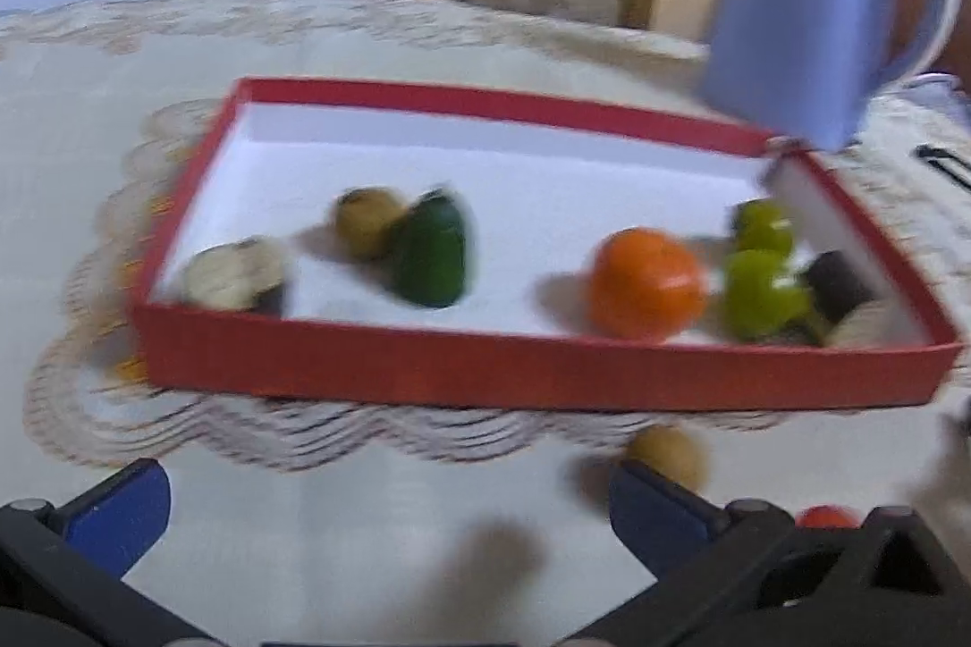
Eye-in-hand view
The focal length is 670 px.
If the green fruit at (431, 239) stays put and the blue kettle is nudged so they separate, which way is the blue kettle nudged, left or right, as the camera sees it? Right
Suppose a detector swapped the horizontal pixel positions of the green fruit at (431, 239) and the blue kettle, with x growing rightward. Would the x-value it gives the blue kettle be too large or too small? Too small
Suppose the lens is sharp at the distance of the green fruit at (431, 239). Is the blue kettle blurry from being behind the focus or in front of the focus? Behind the focus
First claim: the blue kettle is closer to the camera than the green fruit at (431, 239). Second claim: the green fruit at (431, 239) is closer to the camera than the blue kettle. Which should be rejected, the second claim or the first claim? The first claim
